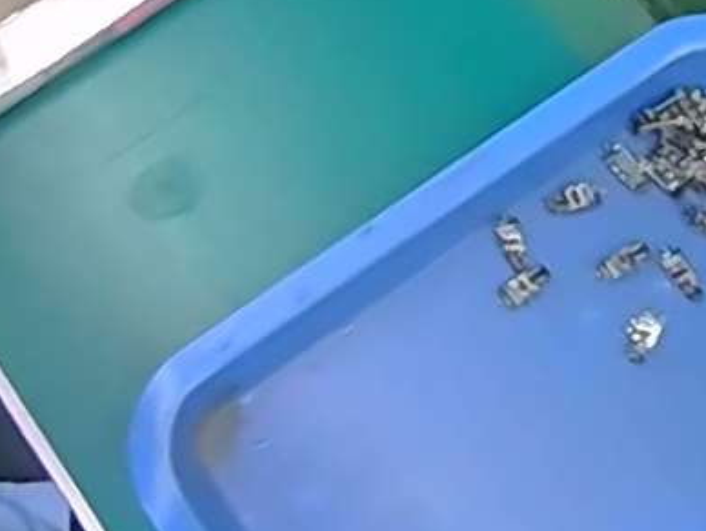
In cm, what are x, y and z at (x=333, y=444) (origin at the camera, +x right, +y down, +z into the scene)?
(-0.9, 7.9, 47.5)

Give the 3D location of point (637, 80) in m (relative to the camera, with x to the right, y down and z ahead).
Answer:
(0.124, -0.081, 0.477)

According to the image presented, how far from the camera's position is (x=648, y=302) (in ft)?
1.60

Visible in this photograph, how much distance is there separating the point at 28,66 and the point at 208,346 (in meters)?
0.16

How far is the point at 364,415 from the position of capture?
477 millimetres

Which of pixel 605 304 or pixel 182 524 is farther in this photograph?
pixel 605 304

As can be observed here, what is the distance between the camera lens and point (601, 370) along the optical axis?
0.48m

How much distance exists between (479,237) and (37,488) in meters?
0.32

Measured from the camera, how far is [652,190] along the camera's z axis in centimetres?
49.9

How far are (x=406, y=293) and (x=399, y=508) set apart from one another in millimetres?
93

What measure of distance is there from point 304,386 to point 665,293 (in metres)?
0.17

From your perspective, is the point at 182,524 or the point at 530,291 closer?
the point at 182,524

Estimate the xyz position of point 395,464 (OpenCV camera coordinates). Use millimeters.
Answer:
(18, 87, 474)

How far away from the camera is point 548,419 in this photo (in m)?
0.47

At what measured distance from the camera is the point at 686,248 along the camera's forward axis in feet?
1.62

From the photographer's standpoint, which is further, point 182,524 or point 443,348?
point 443,348

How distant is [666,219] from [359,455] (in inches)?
6.91

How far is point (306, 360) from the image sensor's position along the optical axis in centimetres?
47.9

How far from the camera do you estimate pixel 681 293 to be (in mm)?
490

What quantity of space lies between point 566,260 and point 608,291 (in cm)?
2.3

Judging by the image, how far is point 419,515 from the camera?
1.546ft
